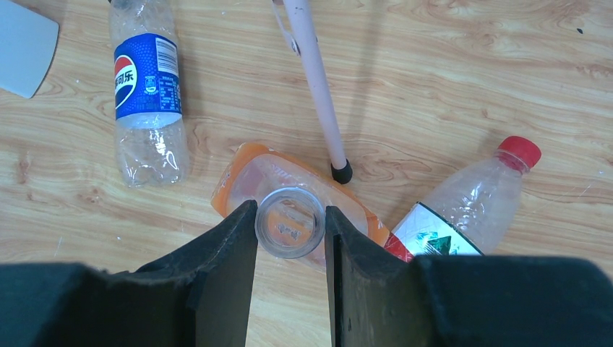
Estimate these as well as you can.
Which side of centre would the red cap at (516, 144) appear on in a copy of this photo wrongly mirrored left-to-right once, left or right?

left

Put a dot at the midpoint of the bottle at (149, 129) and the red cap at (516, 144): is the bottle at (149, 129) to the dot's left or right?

left

